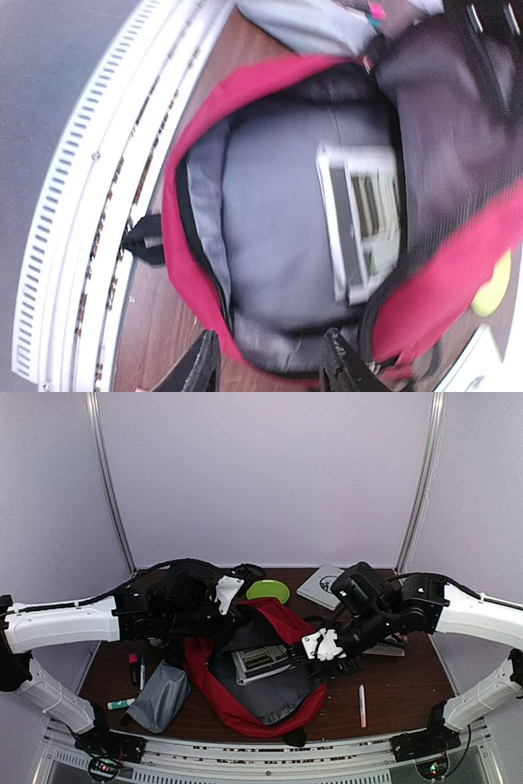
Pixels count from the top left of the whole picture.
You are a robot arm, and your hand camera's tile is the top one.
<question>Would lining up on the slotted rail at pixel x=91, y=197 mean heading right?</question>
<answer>no</answer>
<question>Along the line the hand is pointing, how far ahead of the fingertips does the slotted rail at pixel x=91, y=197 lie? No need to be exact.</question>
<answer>7 in from the fingertips.</answer>
